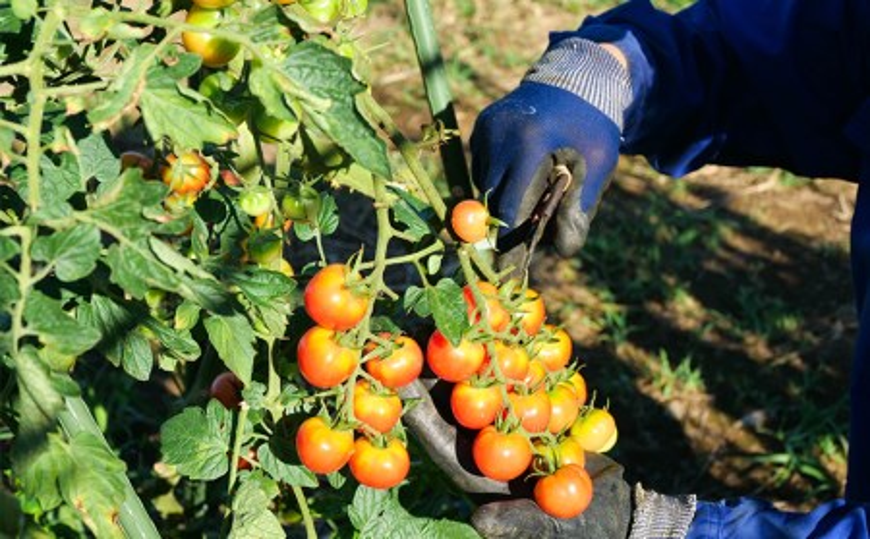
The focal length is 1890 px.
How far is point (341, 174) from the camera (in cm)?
95.2
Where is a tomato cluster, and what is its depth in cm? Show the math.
Pixel: (522, 397)
Opposite edges: (468, 284), (579, 512)
Span in pixels = sqrt((579 - 468)^2 + (512 - 284)^2) = 254 px
Real span: about 12.7 cm
Distance from the camera = focal length * real span / span in pixels = 1890 * 12.7 / 254 = 94.5 cm
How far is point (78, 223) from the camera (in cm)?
75.6
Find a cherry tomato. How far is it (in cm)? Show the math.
Pixel: (335, 298)
Opposite edges: (316, 273), (354, 325)
Span in pixels = sqrt((354 - 316)^2 + (325 - 273)^2) = 64 px
Real span: about 3.1 cm
Distance from the camera = focal length * real span / span in pixels = 1890 * 3.1 / 64 = 91.5 cm
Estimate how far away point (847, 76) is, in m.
1.405
